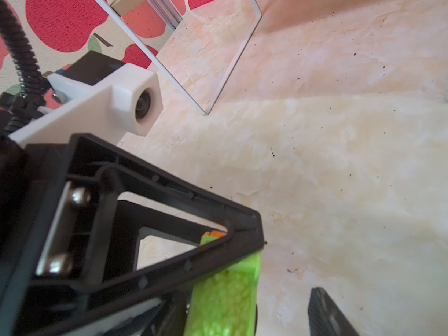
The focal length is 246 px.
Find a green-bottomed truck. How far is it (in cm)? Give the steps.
Position in the image: (221, 316)
Endpoints: (190, 299), (256, 307)
Span in pixels = sqrt((256 - 190)**2 + (307 - 299)**2) = 66 px
True span ~ 2.6 cm
Distance = focal length * true span / span in pixels = 246 * 2.6 / 66 = 9.7 cm
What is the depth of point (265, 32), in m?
0.391
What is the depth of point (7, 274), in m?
0.062
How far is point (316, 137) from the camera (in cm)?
23.4
